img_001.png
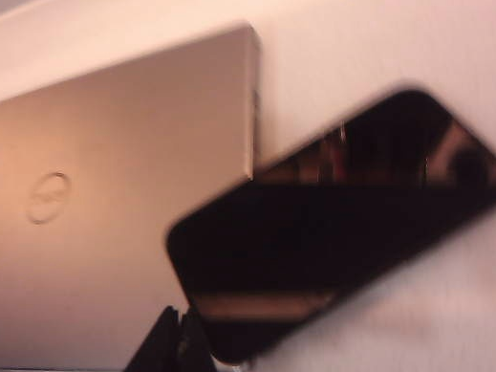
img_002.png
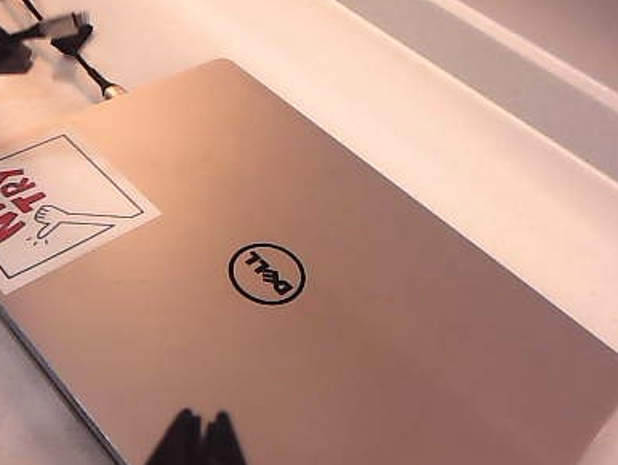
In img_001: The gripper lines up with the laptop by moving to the left.
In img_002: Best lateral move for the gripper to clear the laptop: right.
